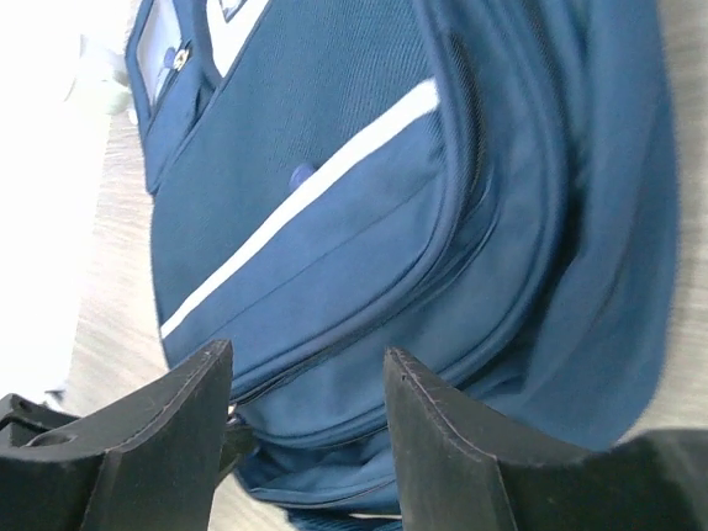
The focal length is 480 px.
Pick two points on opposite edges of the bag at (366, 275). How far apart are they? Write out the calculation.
True span ≈ 27.7 cm
Edge pixels: (154, 275), (672, 275)
Span in pixels = 672 - 154 = 518 px
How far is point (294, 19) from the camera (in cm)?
20.9
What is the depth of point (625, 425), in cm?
19.6
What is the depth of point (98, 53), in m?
0.491
